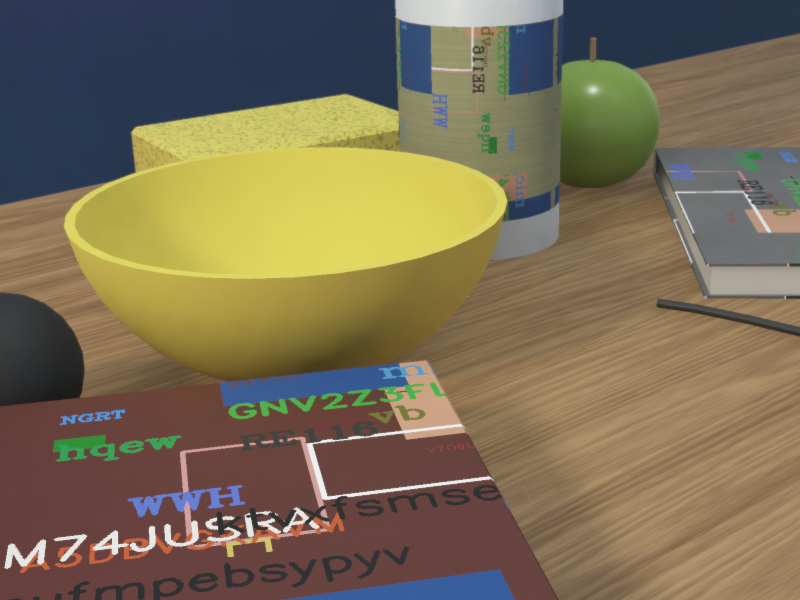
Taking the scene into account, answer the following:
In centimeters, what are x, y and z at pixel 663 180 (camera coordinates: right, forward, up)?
(11.7, 55.7, 5.3)

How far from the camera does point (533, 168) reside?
468 mm

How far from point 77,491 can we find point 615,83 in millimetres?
333

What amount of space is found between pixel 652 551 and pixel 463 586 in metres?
0.07

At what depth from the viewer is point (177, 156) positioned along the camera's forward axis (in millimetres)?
507

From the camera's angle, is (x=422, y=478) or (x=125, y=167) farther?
(x=125, y=167)

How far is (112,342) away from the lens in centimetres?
41.1

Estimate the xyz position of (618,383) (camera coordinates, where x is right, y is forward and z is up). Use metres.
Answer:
(0.065, 0.371, -0.025)

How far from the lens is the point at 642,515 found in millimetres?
302

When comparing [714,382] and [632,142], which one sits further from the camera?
[632,142]

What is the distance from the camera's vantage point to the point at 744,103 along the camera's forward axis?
707 mm

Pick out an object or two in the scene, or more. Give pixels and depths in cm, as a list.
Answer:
- bowl (286, 235): 44.2 cm

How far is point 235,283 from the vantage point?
32.3cm

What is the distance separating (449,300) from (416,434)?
0.07 meters

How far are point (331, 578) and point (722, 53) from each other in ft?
2.26

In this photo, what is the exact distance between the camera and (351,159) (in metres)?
0.44

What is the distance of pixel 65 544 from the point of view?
0.25m

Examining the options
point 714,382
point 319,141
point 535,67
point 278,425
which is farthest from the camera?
point 319,141
